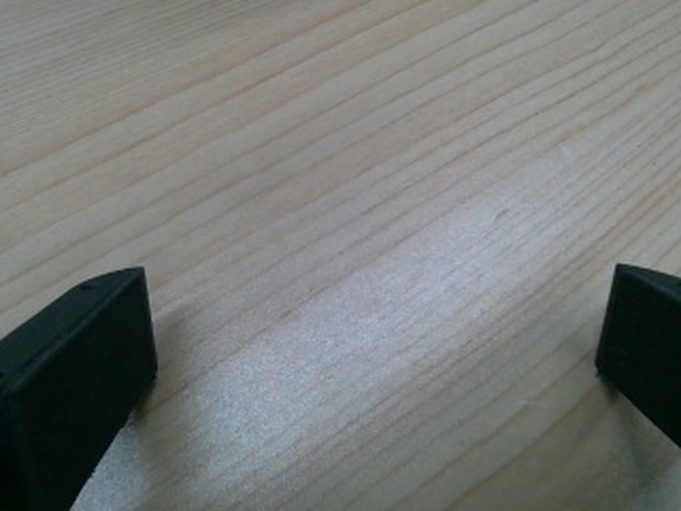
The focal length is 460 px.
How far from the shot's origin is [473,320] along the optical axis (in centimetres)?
12.8

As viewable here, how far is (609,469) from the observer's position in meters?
0.113

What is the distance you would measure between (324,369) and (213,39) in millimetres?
124

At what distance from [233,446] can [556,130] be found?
14.0cm

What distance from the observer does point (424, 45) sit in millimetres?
168

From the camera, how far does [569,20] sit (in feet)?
0.579

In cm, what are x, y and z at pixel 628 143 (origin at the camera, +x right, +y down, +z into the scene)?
(9.6, -3.7, 15.6)

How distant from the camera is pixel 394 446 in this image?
0.372 ft

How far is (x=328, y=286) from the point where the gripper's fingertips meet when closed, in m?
0.018

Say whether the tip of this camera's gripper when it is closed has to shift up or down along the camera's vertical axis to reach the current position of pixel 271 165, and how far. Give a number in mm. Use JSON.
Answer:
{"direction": "up", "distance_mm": 36}

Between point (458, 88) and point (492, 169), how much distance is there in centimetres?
3.3

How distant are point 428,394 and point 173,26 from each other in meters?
0.154

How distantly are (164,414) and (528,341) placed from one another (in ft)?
0.318

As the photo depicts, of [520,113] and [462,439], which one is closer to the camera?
[462,439]

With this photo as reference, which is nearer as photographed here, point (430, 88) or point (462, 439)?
point (462, 439)

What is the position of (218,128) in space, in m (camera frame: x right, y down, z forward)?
(-0.040, -0.041, 0.148)

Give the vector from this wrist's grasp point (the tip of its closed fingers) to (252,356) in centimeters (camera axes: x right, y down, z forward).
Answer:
(-2.9, 1.9, 0.8)

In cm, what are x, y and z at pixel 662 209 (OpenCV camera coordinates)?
(9.9, -1.4, 14.5)

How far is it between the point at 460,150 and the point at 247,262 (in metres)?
0.077

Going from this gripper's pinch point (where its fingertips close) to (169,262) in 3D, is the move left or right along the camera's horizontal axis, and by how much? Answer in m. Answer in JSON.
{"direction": "left", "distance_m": 0.054}

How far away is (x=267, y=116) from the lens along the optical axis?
0.494 ft

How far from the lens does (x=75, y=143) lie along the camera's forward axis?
143mm

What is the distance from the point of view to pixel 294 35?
0.167 m

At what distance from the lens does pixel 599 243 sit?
0.457 feet
